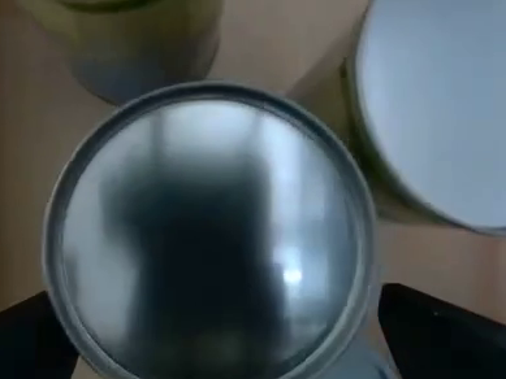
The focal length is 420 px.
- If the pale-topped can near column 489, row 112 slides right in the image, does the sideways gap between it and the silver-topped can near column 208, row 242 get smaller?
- No.
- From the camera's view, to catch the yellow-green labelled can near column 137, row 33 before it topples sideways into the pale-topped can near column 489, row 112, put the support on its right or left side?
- Right.
